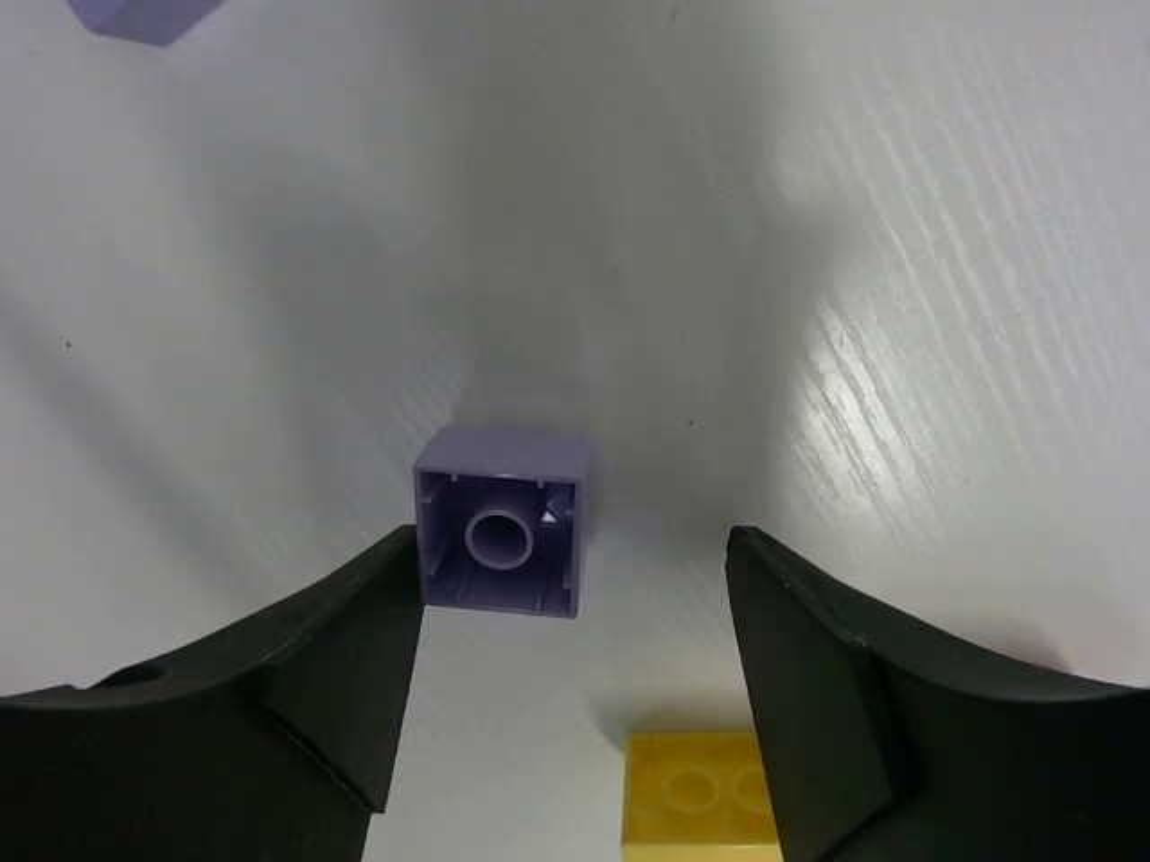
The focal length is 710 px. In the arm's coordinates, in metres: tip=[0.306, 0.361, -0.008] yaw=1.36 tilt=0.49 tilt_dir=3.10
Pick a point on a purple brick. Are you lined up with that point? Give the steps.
Purple brick: at (500, 545)
Spot straight below the gripper: (574, 542)
Error right in the picture ≈ -0.013 m
Error up in the picture ≈ 0.004 m
Picture right, in the arm's axes = (cos(yaw), sin(yaw)) = (cos(1.36), sin(1.36)) = (0.209, 0.978)
Picture up, in the arm's axes = (-sin(yaw), cos(yaw)) = (-0.978, 0.209)
Move = error right * picture right + error up * picture up = -0.013 * (0.209, 0.978) + 0.004 * (-0.978, 0.209) = (-0.007, -0.012) m
Goal = tip + move = (0.306, 0.361) + (-0.007, -0.012) = (0.299, 0.349) m
Length of the move = sqrt((-0.007)^2 + (-0.012)^2) = 0.014 m
Lined up (within 0.02 m)? 0.014 < 0.02, so yes
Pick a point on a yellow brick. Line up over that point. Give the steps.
Yellow brick: at (701, 791)
Spot straight below the gripper: (574, 542)
Error right in the picture ≈ 0.029 m
Error up in the picture ≈ -0.059 m
Picture right, in the arm's axes = (cos(yaw), sin(yaw)) = (cos(1.36), sin(1.36)) = (0.209, 0.978)
Picture up, in the arm's axes = (-sin(yaw), cos(yaw)) = (-0.978, 0.209)
Move = error right * picture right + error up * picture up = 0.029 * (0.209, 0.978) + (-0.059) * (-0.978, 0.209) = (0.064, 0.016) m
Goal = tip + move = (0.306, 0.361) + (0.064, 0.016) = (0.370, 0.377) m
Length of the move = sqrt(0.064^2 + 0.016^2) = 0.066 m
Lined up already (within 0.02 m)? 0.066 >= 0.02, so no
